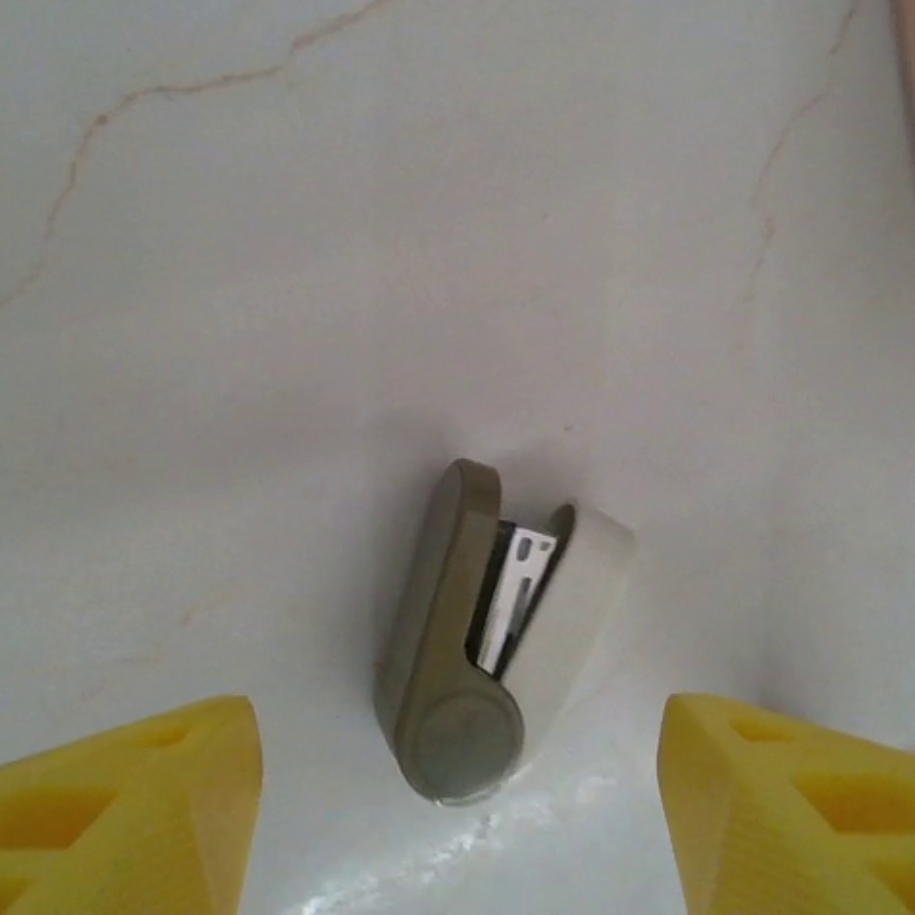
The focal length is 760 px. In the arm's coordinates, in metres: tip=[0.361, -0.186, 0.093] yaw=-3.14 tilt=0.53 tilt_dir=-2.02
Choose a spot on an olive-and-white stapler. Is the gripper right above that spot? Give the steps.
Olive-and-white stapler: pixel (486, 628)
Where the gripper would land: (372, 617)
Error right in the picture ≈ 0.020 m
Error up in the picture ≈ 0.001 m
Picture right, in the arm's axes = (cos(yaw), sin(yaw)) = (cos(-3.14), sin(-3.14)) = (-1.000, -0.002)
Picture up, in the arm's axes = (-sin(yaw), cos(yaw)) = (0.002, -1.000)
Move = error right × picture right + error up × picture up = 0.020 × (-1.000, -0.002) + 0.001 × (0.002, -1.000) = (-0.020, -0.001) m
Goal = tip + move = (0.361, -0.186) + (-0.020, -0.001) = (0.341, -0.187) m
Distance to move = √((-0.020)² + (-0.001)²) = 0.02002 m
Lined up (within 0.02 m)? 0.02002 ≥ 0.02, so no
